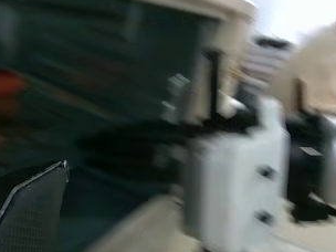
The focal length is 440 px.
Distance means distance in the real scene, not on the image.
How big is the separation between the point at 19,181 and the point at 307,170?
0.604 feet

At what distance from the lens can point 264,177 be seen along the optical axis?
0.191m

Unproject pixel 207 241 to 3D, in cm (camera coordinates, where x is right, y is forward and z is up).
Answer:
(1.7, 19.1, -5.2)

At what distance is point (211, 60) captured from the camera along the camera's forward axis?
24.4cm

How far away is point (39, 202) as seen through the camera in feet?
0.279

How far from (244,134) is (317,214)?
3.12 inches

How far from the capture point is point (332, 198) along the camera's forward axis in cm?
22.8

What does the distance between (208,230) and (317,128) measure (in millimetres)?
93

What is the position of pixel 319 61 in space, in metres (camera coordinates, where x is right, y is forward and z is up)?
(0.383, 1.091, 0.163)

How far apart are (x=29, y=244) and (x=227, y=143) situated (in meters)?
0.116

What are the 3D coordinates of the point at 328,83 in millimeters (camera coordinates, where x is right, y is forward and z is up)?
(397, 1065, 105)

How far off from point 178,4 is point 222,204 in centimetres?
13.2

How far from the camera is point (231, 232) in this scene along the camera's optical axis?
0.184m

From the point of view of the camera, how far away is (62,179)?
0.100m

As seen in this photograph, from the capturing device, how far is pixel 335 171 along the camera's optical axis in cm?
22.5

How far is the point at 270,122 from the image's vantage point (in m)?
0.212

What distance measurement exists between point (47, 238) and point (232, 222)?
0.109 m

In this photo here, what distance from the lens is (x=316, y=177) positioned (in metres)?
0.232
